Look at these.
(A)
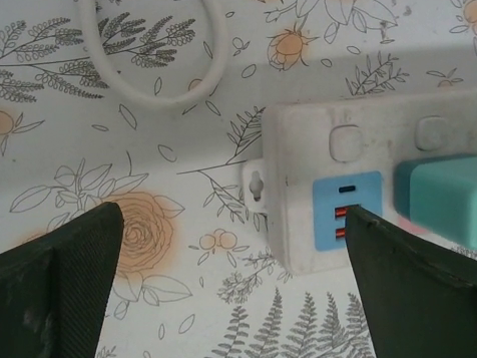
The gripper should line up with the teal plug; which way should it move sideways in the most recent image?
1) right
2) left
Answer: 1) right
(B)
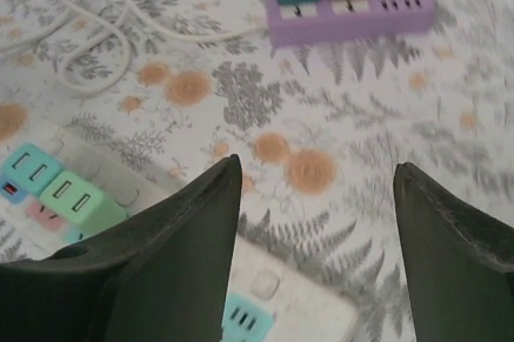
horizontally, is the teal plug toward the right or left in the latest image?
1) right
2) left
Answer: 2) left
